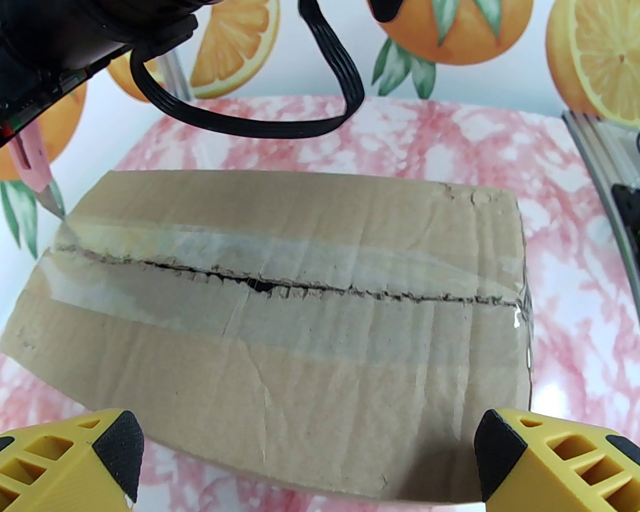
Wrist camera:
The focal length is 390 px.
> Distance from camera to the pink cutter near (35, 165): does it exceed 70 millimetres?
Yes.
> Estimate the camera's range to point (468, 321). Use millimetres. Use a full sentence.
In camera coordinates, point (468, 321) has a depth of 128 millimetres.
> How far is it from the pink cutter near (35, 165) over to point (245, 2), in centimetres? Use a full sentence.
From the pink cutter near (35, 165) to point (245, 2) it is 54.8 centimetres.
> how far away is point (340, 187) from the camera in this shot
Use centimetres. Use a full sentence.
The estimated depth of point (340, 187) from the camera is 17.7 centimetres.
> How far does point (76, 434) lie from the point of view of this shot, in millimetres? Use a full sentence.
The depth of point (76, 434) is 69 millimetres.
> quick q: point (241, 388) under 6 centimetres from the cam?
No.
